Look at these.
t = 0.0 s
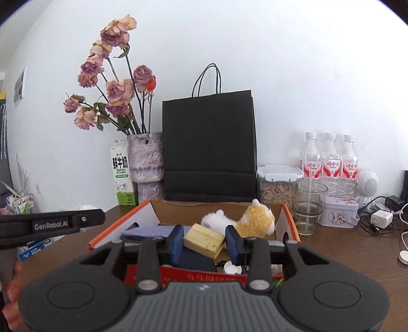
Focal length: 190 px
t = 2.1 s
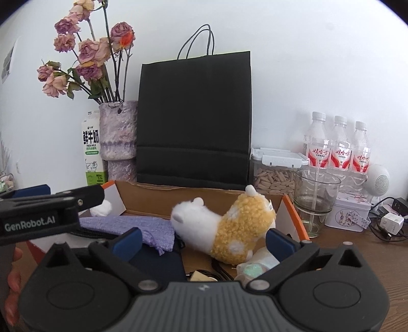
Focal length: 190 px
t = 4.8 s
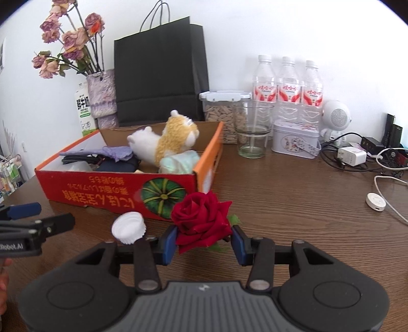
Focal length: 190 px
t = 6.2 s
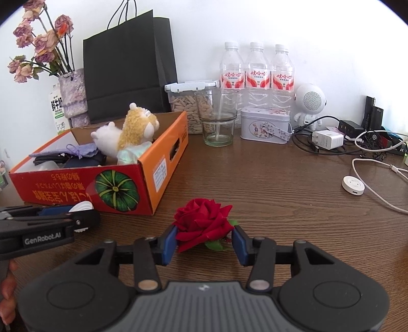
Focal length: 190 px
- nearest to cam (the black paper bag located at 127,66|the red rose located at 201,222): The red rose.
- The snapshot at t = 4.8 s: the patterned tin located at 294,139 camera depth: 36.9 centimeters.
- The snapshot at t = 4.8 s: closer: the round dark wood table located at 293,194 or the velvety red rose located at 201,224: The velvety red rose.
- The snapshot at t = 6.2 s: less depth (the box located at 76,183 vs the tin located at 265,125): The box.
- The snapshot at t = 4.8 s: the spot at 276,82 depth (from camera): 39.6 centimeters.
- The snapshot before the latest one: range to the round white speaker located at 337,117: 36.5 centimeters.
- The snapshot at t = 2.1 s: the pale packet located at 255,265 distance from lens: 16.6 centimeters.
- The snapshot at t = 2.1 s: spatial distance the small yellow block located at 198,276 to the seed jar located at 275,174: 24.7 centimeters.
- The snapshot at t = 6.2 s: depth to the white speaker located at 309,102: 37.3 centimeters.
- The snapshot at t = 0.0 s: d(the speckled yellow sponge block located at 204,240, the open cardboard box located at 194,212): 31.2 centimeters.
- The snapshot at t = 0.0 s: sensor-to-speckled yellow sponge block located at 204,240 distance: 13.7 centimeters.
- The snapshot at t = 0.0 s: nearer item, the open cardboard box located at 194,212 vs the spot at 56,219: The spot at 56,219.
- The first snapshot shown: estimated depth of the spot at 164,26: 50.8 centimeters.
